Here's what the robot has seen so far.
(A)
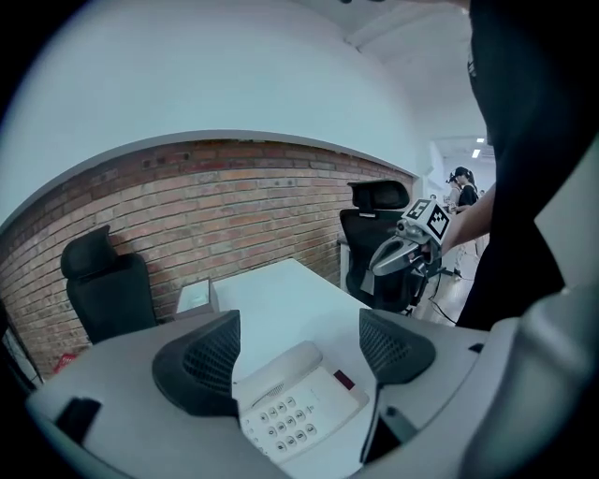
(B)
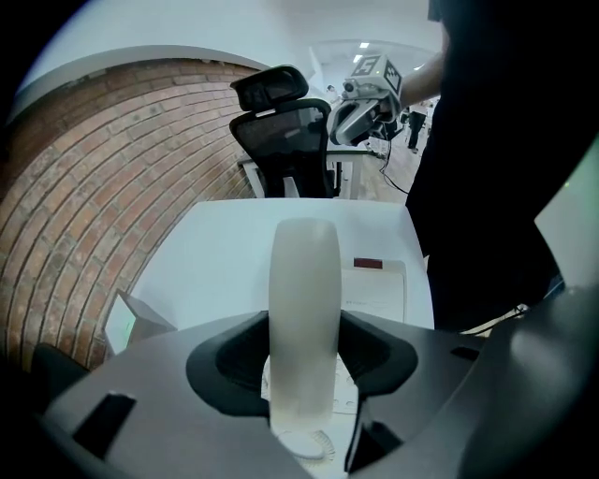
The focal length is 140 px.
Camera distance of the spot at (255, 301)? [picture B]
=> 0.249 meters
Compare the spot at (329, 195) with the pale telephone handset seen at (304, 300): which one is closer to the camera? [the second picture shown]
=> The pale telephone handset seen at (304, 300)
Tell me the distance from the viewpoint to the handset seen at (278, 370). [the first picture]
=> 0.195 meters
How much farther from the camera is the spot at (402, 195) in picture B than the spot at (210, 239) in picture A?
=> 0.802 meters
